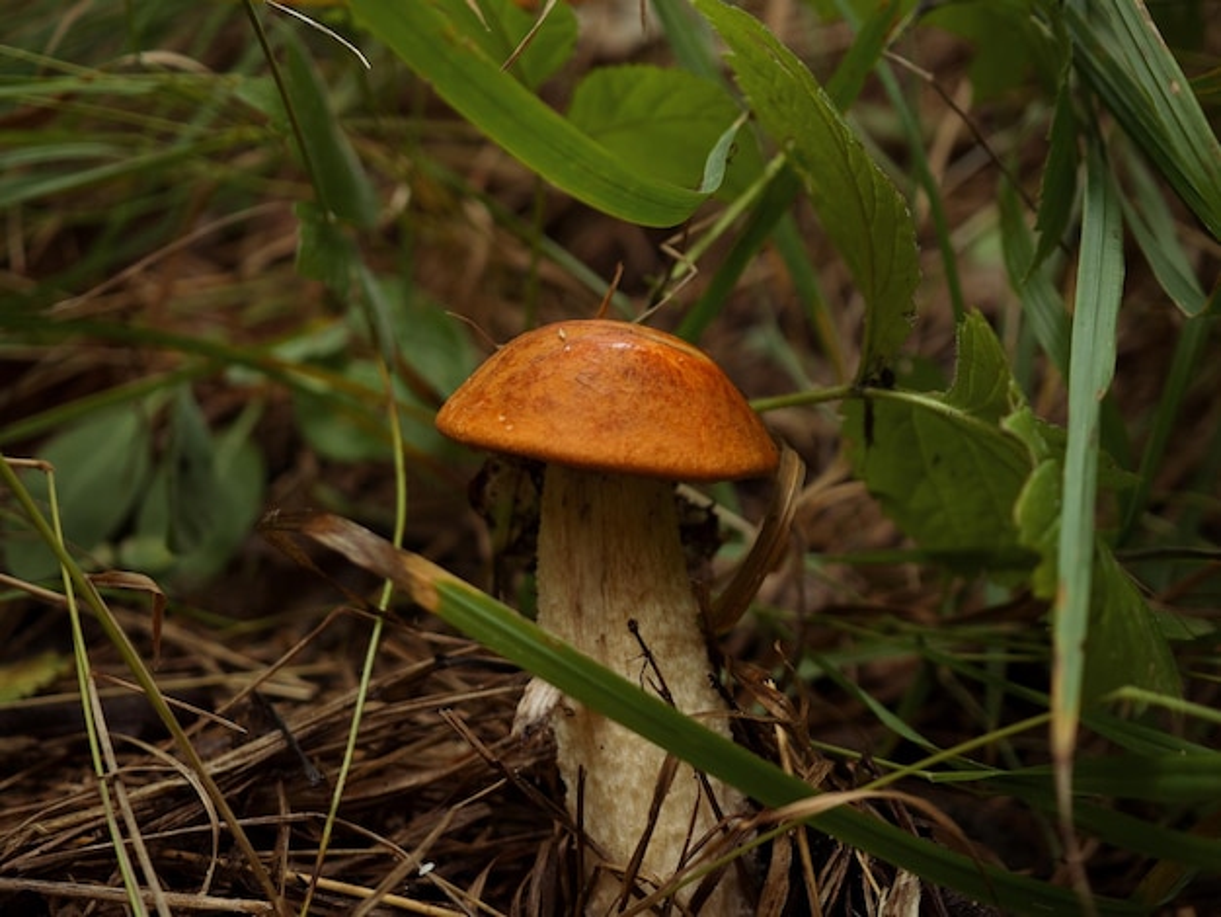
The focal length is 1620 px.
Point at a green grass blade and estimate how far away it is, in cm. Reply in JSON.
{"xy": [1081, 461], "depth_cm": 26.4}
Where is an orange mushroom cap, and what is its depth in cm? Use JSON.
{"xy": [609, 404], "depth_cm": 29.4}
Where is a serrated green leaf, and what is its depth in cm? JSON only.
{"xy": [950, 459], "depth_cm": 34.3}
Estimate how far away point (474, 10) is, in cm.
32.6
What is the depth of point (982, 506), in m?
0.350
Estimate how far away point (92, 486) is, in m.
0.457
